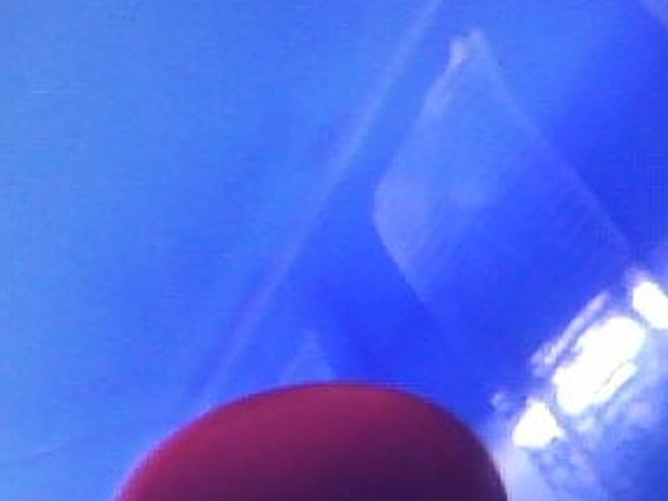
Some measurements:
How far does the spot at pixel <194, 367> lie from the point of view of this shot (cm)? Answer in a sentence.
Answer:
The spot at pixel <194, 367> has a depth from the camera of 19.1cm.
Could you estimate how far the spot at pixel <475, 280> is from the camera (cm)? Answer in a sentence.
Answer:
The camera sees the spot at pixel <475, 280> at a depth of 15.1cm.
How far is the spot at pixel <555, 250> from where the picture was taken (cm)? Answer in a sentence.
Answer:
The distance between the lens and the spot at pixel <555, 250> is 13.9cm.
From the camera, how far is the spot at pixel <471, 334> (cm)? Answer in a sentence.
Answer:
In camera coordinates, the spot at pixel <471, 334> has a depth of 15.3cm.
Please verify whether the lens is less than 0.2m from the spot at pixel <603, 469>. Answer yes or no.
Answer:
Yes
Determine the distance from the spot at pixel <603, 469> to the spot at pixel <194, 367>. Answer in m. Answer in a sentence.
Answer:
The segment joining the spot at pixel <603, 469> and the spot at pixel <194, 367> has a length of 0.077m.
